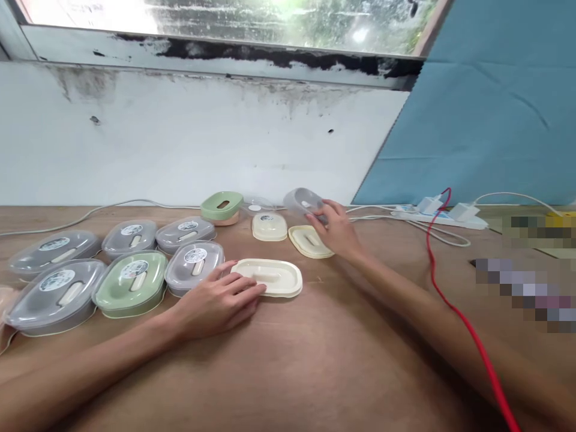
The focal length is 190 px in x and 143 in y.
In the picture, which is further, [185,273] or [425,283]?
[425,283]

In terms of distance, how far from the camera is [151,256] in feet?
1.04

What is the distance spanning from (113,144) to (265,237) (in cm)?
48.9

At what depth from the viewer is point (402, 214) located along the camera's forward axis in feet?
2.25

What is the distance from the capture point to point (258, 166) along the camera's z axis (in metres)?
0.54

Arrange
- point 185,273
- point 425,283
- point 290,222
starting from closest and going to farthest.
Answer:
1. point 185,273
2. point 425,283
3. point 290,222

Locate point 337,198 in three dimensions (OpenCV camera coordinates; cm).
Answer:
(16.9, -8.1, 71.2)

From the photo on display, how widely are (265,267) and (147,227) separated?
0.997 ft

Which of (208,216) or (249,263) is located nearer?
(249,263)

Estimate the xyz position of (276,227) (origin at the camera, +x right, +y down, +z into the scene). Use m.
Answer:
(-0.032, 0.040, 0.501)

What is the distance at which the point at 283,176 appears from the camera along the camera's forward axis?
58.2cm

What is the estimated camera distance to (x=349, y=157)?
59.4cm

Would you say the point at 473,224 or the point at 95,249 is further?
the point at 473,224

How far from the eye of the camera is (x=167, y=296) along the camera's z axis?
0.977 feet

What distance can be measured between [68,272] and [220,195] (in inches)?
14.29

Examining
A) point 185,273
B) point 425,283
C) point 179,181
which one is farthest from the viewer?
point 179,181

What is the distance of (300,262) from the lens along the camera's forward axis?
0.42 meters

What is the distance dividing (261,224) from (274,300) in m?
0.24

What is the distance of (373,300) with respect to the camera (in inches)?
14.11

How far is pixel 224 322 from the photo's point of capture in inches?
9.41

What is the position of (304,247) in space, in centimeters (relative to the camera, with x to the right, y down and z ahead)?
(3.5, 9.8, 45.7)

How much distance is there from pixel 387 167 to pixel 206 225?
590mm

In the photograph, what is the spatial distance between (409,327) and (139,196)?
28.15 inches
